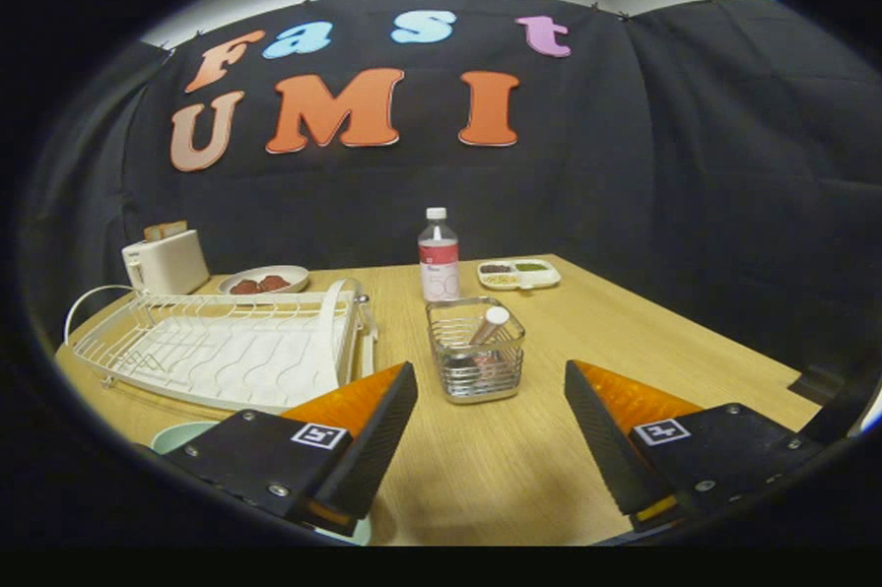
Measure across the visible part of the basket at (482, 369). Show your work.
True size ~ 7.0 cm
Opposite edges: (433, 355), (521, 344)
Size in pixels = sqrt((521 - 433)**2 + (355 - 344)**2) = 89 px
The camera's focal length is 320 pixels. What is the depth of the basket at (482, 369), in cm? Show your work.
Distance = focal length * true size / size in pixels = 320 * 7.0 / 89 = 25.2 cm
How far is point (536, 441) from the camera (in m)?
0.216
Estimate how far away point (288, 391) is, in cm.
24.3
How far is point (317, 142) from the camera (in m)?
0.648
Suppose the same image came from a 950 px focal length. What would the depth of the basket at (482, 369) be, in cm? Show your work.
Distance = focal length * true size / size in pixels = 950 * 7.0 / 89 = 74.7 cm
